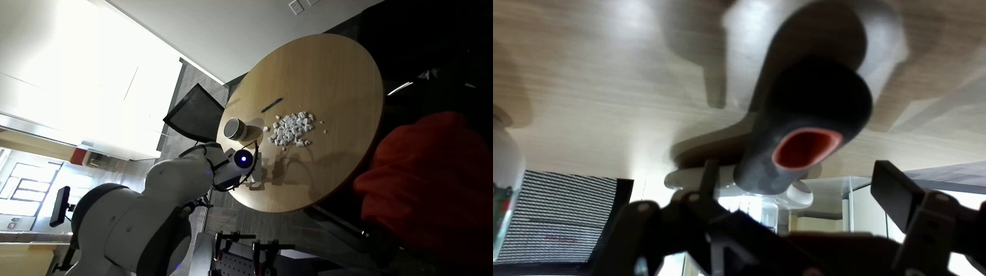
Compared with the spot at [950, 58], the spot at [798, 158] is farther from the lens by 2.6cm.
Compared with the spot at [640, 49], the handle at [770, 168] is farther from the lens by 2.4cm.
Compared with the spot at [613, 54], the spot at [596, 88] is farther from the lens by 2.9cm.
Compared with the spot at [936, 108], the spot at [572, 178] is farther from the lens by 51.7cm.
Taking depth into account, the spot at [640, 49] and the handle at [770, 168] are 7.0cm apart.
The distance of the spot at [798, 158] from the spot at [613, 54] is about 8.1cm.
